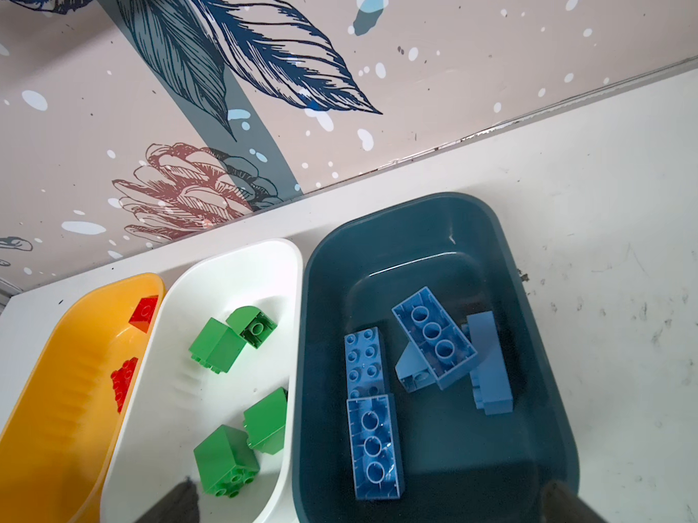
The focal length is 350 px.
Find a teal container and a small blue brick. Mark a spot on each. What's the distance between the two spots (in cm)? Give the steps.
Teal container: at (479, 463), depth ~ 24.0 cm
Small blue brick: at (377, 459), depth ~ 24.2 cm
Offset across the image ~ 7.1 cm
Depth offset = 24.2 - 24.0 = 0.2 cm
Straight-line distance = sqrt(offset across the image**2 + depth offset**2) = sqrt(7.1**2 + 0.2**2) = 7.1 cm
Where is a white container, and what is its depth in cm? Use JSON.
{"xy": [185, 399], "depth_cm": 34.4}
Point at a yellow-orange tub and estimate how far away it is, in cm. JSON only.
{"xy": [39, 489], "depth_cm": 35.0}
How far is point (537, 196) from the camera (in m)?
0.34
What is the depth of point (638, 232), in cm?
28.5
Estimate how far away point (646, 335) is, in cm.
24.6
